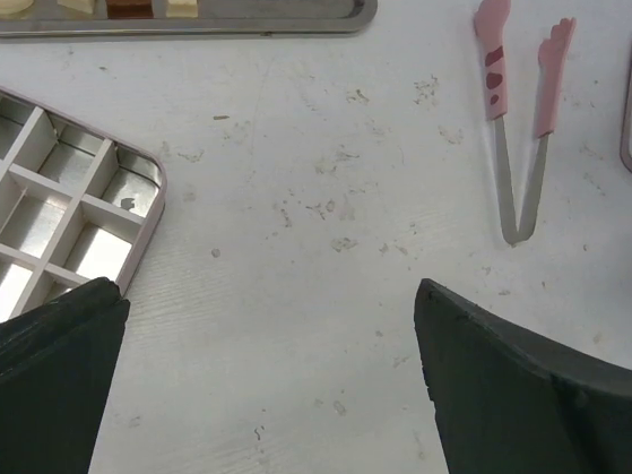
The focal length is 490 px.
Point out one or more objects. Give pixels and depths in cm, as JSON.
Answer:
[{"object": "divided tin", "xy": [157, 197], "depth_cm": 30.1}]

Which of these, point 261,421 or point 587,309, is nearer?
point 261,421

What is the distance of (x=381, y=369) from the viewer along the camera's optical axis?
14.80 inches

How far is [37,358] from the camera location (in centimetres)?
9.3

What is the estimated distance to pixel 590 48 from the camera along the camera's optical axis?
533 mm

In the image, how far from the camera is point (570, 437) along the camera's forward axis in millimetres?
71

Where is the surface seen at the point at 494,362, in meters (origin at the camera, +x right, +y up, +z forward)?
(0.034, -0.024, 0.095)

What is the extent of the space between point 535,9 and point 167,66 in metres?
0.39

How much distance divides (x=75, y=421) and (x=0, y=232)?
249 mm

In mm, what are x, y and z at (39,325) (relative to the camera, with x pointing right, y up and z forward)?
(-58, -19, 99)

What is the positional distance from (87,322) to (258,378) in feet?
0.80

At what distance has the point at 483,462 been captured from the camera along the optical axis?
101 mm

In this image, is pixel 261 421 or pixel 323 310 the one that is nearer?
pixel 261 421

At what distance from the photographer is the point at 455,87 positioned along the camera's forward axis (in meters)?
0.46

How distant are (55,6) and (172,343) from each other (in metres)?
0.28

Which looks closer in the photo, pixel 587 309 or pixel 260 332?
pixel 260 332

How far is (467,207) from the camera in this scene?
1.429 feet

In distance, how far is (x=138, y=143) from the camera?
0.36 meters
